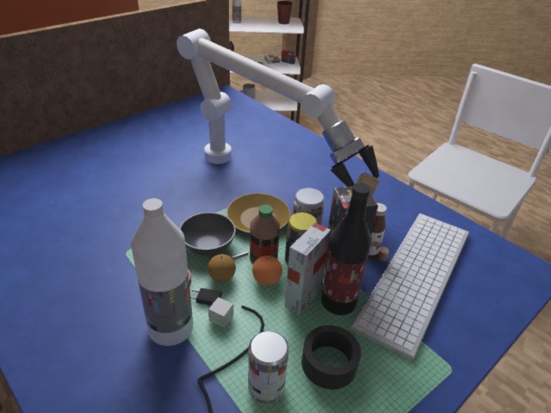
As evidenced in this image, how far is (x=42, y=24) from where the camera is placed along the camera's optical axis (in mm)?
1783

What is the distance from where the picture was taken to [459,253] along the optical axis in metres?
1.11

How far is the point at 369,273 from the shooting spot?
1.07 meters

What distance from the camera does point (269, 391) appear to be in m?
0.78

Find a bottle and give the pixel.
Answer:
(163, 275)

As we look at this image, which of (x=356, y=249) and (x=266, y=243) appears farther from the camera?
(x=266, y=243)

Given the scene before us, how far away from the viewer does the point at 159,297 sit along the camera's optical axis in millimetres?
804

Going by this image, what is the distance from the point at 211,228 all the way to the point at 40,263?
388 millimetres

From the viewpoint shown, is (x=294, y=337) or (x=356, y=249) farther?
(x=294, y=337)

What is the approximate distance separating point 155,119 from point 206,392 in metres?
1.03

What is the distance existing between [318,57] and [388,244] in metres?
3.06

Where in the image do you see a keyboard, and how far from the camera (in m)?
[411,286], 1.016 m

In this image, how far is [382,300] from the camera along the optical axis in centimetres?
98.2

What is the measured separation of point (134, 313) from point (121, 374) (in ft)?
0.45

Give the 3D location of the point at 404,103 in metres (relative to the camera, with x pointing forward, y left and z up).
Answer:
(3.621, -1.000, 0.799)

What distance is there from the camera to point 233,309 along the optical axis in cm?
94.2

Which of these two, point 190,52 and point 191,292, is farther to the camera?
point 190,52

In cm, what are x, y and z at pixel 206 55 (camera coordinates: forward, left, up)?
(120.9, 18.0, 39.2)

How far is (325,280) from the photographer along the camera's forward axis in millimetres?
951
